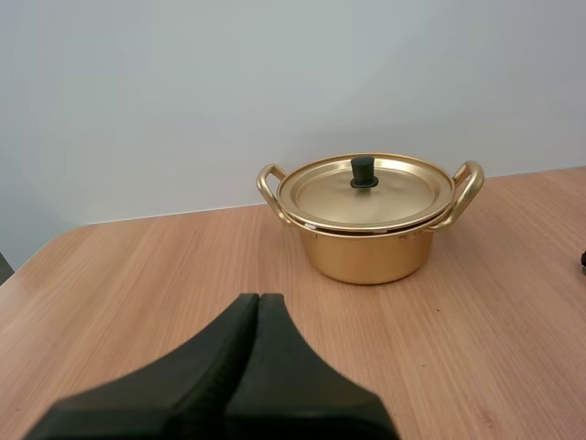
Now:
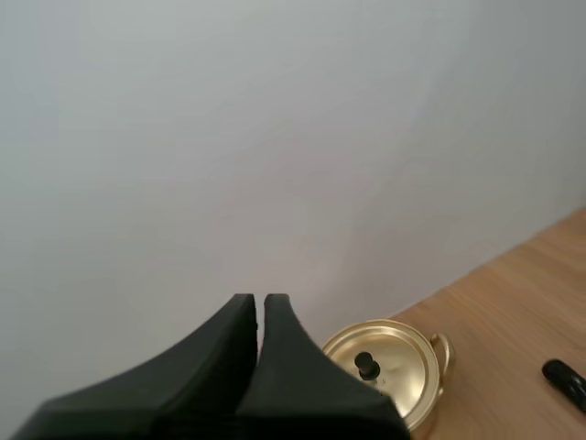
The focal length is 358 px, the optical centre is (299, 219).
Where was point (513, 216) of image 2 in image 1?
out of view
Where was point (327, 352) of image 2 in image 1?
[321, 166]
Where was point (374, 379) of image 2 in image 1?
[368, 189]
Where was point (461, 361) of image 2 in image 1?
[475, 234]
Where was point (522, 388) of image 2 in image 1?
[546, 270]
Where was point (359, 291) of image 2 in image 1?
[382, 134]
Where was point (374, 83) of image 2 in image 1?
out of view
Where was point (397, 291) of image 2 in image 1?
[425, 159]
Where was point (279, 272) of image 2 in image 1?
[301, 60]
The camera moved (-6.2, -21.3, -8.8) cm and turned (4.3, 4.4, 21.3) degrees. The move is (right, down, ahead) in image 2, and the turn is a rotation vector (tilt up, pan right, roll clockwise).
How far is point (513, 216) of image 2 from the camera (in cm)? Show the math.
Match in image 1: out of view, so can't triangulate
Estimated depth ≈ 58.6 cm
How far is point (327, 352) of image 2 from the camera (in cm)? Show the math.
Match in image 1: (321, 166)
Lens distortion: small
Without the rotation = (321, 166) rotated by (-4.3, -4.4, -21.3) degrees = (278, 193)
Disparity in y = 193 - 352 = -159 px
Pixels from centre = 193 - 219 = -26 px
Depth = (focal length · move down - pixels from centre · move ahead) / disparity = (358 · (-21.3) - (-26) · (-8.8)) / (-159) = (-7625.4 - 228.8) / (-159) = -7854.2 / (-159) = 49.4 cm
